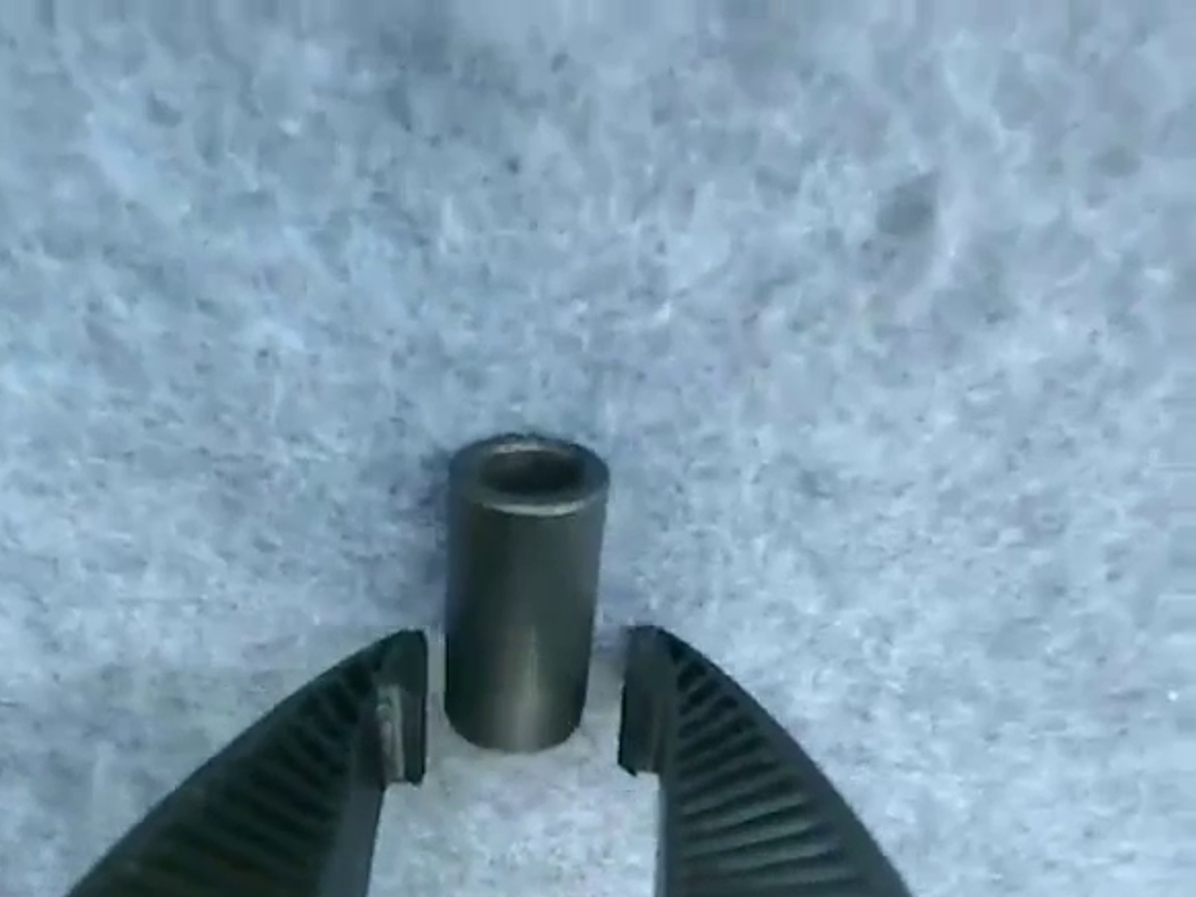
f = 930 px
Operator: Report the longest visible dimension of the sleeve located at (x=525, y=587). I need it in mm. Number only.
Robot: 39
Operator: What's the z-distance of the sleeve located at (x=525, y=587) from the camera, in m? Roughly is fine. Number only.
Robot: 0.10
